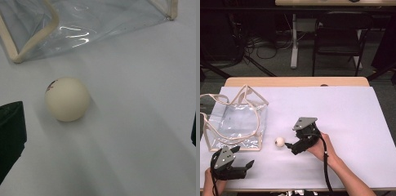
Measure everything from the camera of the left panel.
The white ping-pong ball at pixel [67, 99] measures 3.8 cm across.
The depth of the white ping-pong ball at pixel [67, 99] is 14.3 cm.
